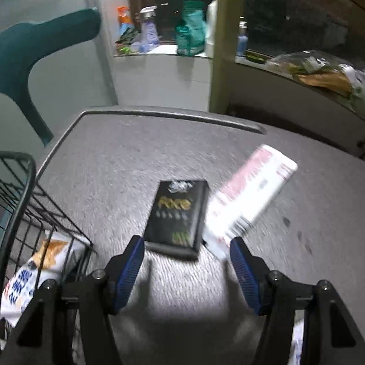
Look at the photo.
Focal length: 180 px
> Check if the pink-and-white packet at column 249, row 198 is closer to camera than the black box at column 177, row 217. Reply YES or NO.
NO
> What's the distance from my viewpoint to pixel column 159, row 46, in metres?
Roughly 0.645 m.
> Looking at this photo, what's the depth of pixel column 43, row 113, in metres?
That's 0.504 m.
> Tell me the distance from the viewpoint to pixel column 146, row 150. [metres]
Approximately 0.204 m.
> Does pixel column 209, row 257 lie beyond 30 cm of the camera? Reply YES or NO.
NO
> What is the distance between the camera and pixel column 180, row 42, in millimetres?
Looks like 527 mm.
